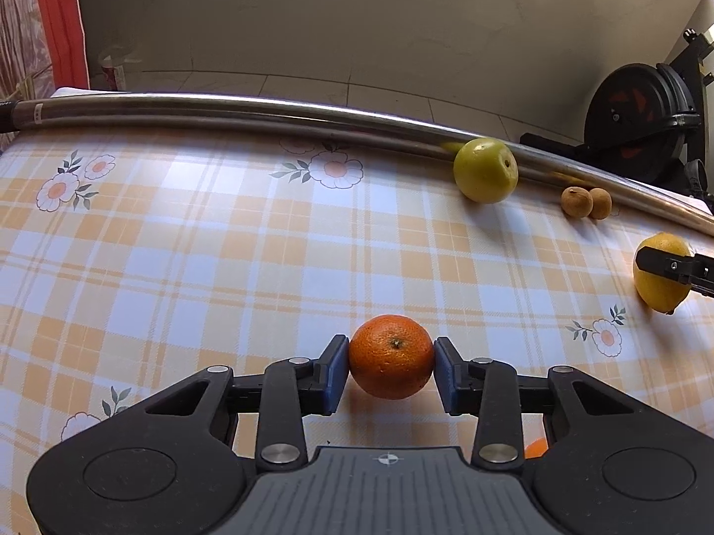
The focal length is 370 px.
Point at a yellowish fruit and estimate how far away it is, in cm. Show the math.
Position in the image: (485, 167)
Edges: (470, 141), (500, 200)
Size in pixels = sqrt((500 - 470)**2 + (200 - 141)**2) = 66 px
Real size ~ 4.7 cm
Depth = focal length * real size / size in pixels = 370 * 4.7 / 66 = 26.3 cm
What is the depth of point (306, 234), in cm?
21.5
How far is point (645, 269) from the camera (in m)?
0.234
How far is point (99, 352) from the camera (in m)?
0.140
